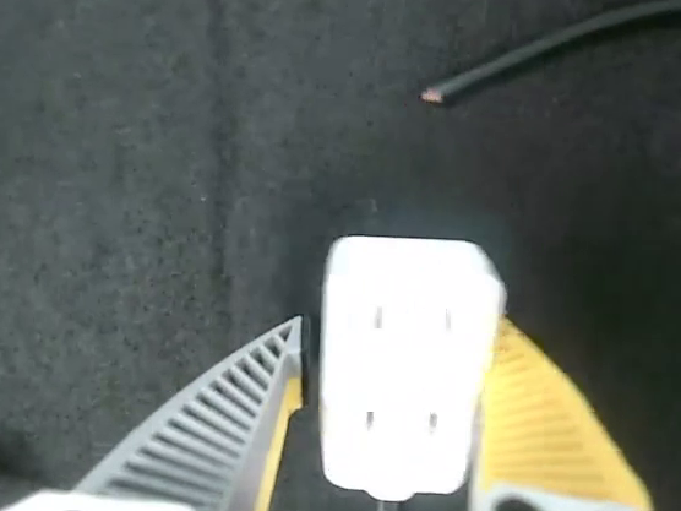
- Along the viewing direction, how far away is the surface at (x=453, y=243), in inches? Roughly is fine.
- 4 in
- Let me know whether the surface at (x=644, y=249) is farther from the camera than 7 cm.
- yes
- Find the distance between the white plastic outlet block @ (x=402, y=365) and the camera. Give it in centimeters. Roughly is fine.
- 9 cm
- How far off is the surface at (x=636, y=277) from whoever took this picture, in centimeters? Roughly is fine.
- 10 cm
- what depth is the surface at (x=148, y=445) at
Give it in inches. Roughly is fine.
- 3 in
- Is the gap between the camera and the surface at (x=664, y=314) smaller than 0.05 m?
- no
